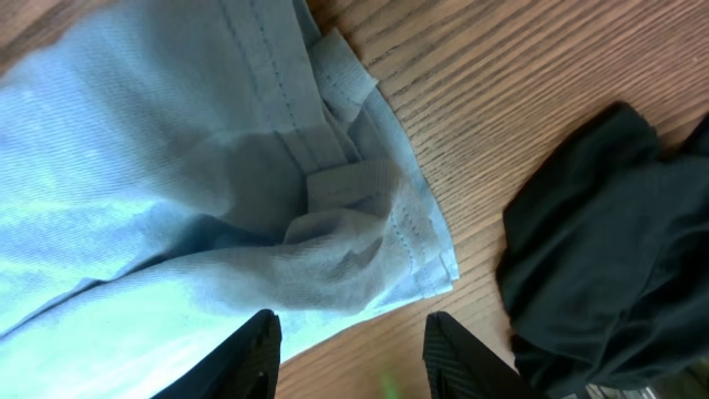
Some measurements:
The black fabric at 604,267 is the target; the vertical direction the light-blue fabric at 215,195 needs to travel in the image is down.
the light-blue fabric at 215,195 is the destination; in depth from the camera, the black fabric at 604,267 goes closer
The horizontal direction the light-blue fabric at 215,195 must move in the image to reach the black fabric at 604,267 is right.
